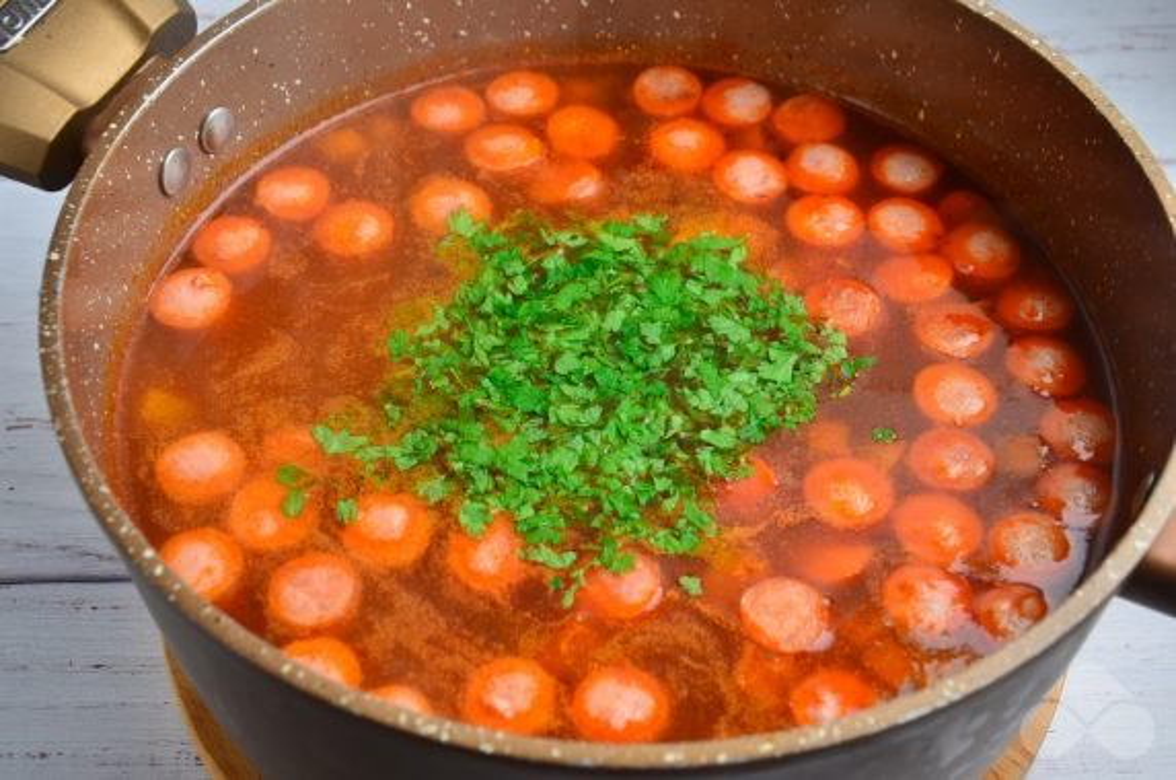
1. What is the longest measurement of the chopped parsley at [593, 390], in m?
about 0.120 m
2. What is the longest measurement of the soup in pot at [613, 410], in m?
about 0.225 m
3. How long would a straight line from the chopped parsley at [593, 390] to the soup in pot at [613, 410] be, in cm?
about 0.7 cm
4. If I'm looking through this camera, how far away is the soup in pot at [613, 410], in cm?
about 50.4 cm
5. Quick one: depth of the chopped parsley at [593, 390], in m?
about 0.506 m
